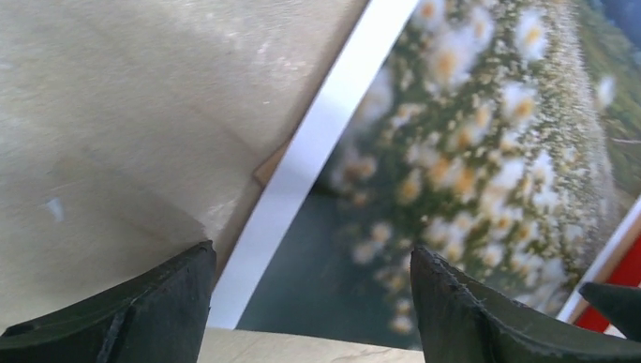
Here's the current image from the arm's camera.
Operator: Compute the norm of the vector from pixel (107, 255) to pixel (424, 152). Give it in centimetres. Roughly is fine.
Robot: 13 cm
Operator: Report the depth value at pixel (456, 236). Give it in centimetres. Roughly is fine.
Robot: 21 cm
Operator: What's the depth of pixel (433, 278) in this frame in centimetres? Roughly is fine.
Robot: 11 cm
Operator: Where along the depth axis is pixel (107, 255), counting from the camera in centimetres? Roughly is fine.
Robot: 14 cm
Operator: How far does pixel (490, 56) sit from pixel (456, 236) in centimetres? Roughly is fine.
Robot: 9 cm
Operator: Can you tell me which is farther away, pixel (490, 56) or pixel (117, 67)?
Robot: Pixel (490, 56)
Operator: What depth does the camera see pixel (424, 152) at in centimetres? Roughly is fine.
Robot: 18 cm
